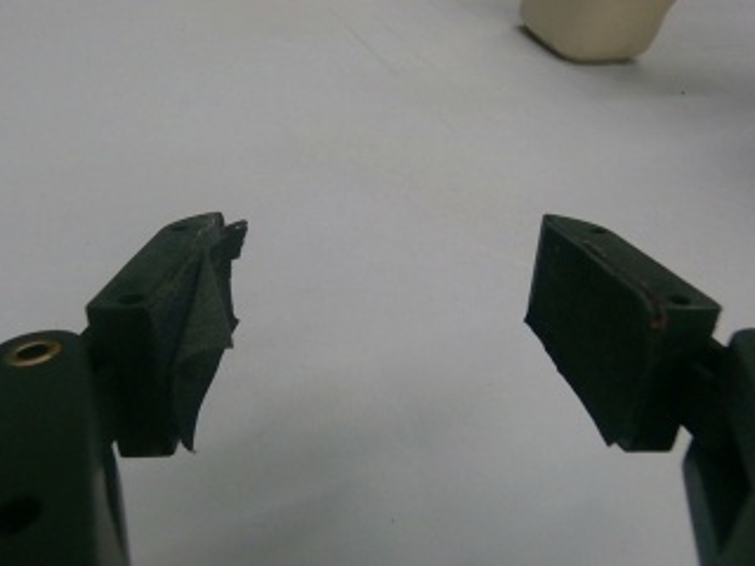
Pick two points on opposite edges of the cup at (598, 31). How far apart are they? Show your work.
Real size: about 8.8 cm
Edge pixels: (527, 31), (657, 31)
Size in the image = 657 - 527 = 130 px
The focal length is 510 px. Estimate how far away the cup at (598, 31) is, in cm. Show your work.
Distance from the camera = focal length * real size / size in the image = 510 * 8.8 / 130 = 34.5 cm
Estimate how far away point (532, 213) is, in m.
0.233
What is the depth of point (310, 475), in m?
0.137
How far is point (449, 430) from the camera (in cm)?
15.2
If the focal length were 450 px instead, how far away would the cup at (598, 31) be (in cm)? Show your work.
Distance from the camera = focal length * real size / size in the image = 450 * 8.8 / 130 = 30.5 cm
